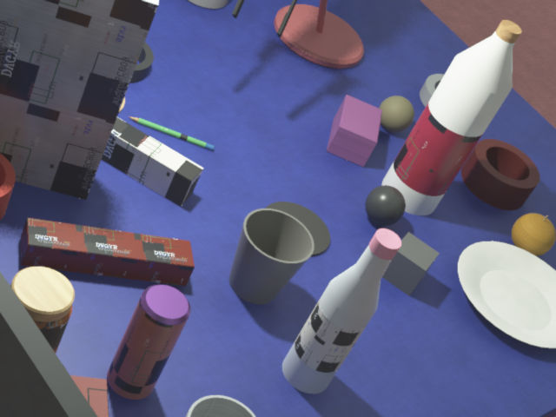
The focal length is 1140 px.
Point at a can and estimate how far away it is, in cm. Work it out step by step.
Pixel: (148, 341)
Endpoints: (125, 331), (170, 353)
Span in the image = sqrt((170 - 125)^2 + (353 - 331)^2) = 50 px
True span ≈ 5.2 cm
Depth = focal length * true span / span in the image = 1140 * 5.2 / 50 = 118.6 cm
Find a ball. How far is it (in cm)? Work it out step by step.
Pixel: (385, 205)
Endpoints: (371, 191), (399, 219)
Span in the image = sqrt((399 - 371)^2 + (219 - 191)^2) = 40 px
True span ≈ 5.4 cm
Depth = focal length * true span / span in the image = 1140 * 5.4 / 40 = 153.9 cm
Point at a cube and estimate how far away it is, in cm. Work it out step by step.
Pixel: (410, 264)
Endpoints: (394, 285), (423, 242)
Span in the image = sqrt((423 - 394)^2 + (285 - 242)^2) = 52 px
True span ≈ 7.0 cm
Depth = focal length * true span / span in the image = 1140 * 7.0 / 52 = 153.5 cm
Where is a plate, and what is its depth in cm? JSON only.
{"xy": [512, 290], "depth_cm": 161.0}
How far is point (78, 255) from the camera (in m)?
1.306
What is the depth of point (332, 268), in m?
1.503
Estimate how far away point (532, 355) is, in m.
1.528
